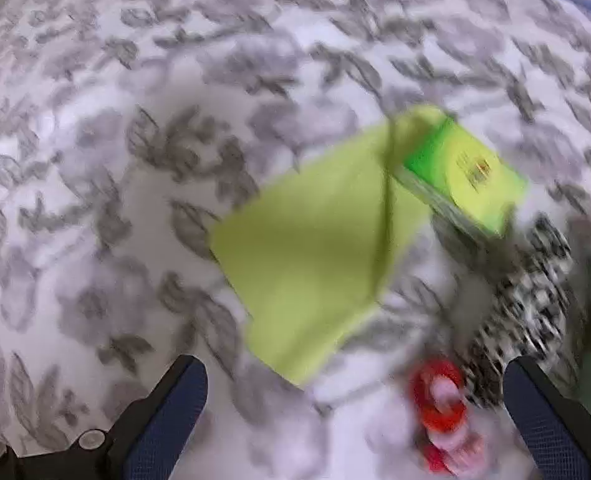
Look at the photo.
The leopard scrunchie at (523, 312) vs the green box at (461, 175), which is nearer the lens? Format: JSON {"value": "leopard scrunchie"}
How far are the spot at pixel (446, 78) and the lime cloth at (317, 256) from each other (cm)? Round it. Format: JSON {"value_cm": 16}
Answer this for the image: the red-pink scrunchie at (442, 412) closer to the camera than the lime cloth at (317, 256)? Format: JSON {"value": true}
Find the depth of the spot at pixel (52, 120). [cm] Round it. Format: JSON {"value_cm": 27}
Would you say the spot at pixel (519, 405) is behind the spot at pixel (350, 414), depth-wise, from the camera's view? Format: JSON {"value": false}
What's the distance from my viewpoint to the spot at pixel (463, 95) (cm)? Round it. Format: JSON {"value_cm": 24}
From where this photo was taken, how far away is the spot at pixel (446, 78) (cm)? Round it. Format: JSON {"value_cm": 24}
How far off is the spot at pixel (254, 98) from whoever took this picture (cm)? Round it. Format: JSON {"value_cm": 25}
